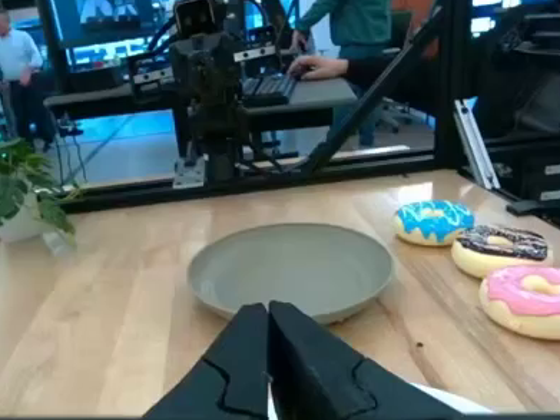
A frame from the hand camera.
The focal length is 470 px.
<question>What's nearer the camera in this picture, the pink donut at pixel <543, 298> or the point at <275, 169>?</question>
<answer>pink donut at pixel <543, 298></answer>
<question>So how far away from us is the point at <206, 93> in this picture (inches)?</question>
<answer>21.5</answer>
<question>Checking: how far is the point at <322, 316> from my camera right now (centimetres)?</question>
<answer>38.7</answer>
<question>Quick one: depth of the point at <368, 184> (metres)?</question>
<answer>0.767</answer>
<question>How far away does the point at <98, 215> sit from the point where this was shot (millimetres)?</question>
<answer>724</answer>
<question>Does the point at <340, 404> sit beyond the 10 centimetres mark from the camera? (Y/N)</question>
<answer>N</answer>
